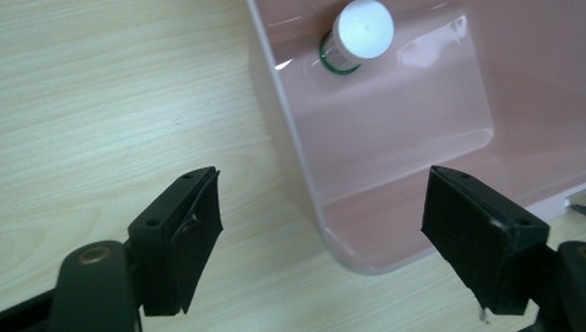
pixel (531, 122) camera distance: 249 mm
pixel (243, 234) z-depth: 252 mm
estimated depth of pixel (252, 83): 245 mm
